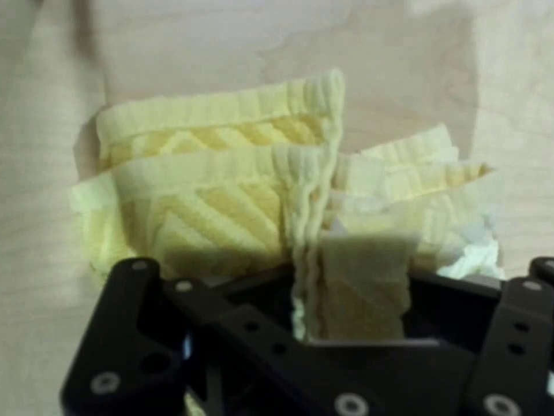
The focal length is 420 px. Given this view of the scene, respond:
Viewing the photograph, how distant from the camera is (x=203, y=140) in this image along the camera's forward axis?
146mm

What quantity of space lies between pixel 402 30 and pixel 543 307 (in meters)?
0.117

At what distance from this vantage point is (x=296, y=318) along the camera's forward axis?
0.130 m

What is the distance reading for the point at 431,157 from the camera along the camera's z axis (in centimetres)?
17.2

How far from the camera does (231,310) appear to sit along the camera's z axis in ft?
0.321

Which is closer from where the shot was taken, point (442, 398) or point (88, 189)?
point (442, 398)

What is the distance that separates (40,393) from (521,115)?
255 millimetres

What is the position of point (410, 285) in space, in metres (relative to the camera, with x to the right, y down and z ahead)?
(0.039, 0.023, 0.128)

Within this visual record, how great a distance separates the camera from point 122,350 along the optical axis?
0.087 meters

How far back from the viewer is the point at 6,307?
0.183 m

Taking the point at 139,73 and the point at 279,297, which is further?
the point at 139,73

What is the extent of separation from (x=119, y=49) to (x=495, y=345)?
154 mm

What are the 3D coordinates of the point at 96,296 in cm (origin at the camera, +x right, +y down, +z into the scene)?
(-8.2, 4.0, 18.8)

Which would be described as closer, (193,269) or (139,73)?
(193,269)

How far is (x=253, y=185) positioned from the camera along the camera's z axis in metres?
0.139

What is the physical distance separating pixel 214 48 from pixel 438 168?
0.097 meters

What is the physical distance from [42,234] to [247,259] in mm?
100

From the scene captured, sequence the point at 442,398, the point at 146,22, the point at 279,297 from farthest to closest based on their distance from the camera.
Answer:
the point at 146,22 > the point at 279,297 > the point at 442,398

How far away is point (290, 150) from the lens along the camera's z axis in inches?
5.43

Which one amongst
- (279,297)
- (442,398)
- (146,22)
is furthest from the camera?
(146,22)

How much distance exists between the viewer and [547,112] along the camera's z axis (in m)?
0.191

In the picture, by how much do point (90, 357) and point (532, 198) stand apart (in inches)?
7.78

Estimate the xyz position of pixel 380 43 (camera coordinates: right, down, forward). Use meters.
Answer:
(0.041, -0.066, 0.173)
